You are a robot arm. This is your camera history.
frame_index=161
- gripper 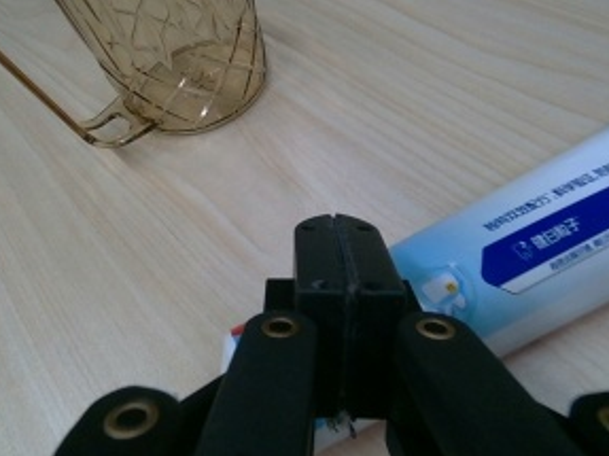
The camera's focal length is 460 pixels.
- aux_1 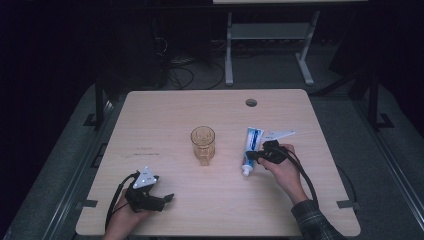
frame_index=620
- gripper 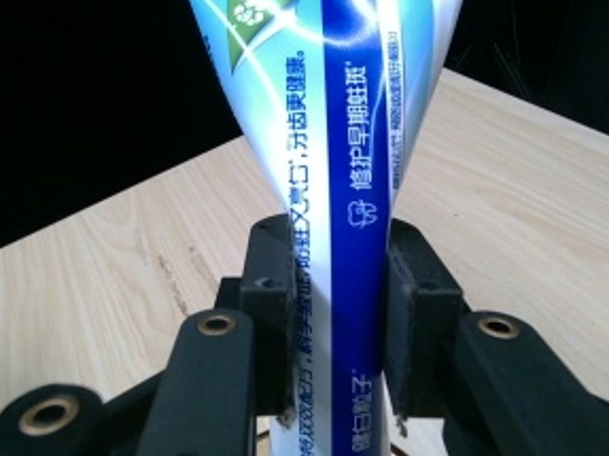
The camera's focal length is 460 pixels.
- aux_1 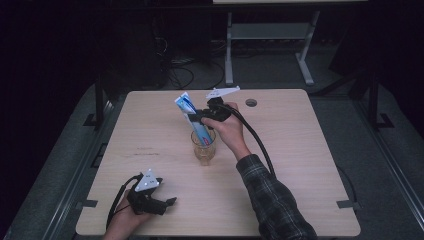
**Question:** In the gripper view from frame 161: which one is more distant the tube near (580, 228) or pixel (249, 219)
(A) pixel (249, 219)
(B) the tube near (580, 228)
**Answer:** A

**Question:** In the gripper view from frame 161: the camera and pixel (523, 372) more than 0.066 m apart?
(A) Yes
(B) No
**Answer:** A

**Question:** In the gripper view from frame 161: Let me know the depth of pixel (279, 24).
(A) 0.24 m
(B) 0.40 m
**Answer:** A

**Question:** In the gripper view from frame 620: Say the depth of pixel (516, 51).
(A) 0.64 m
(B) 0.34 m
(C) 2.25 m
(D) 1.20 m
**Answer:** D

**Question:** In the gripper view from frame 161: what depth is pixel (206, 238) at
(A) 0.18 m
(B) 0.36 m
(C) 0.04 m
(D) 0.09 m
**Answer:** A

